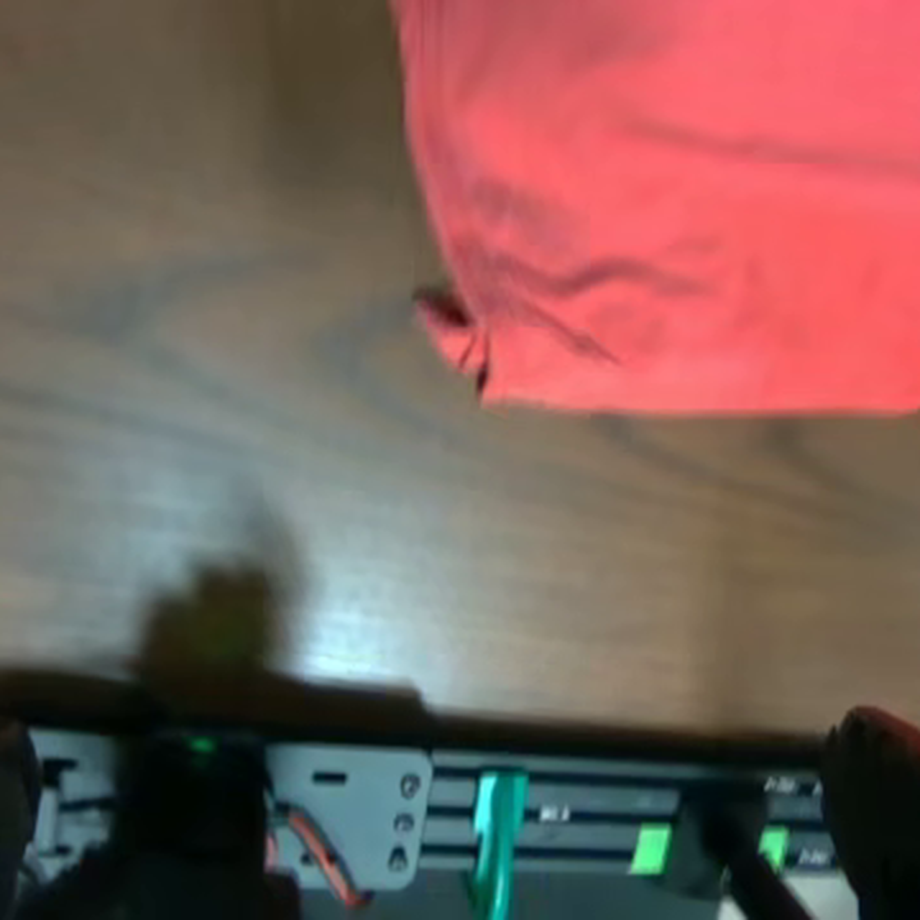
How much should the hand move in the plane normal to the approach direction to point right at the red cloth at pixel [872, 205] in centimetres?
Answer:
right: 19.2 / up: 1.3
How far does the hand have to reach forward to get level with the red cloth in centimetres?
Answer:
30.4
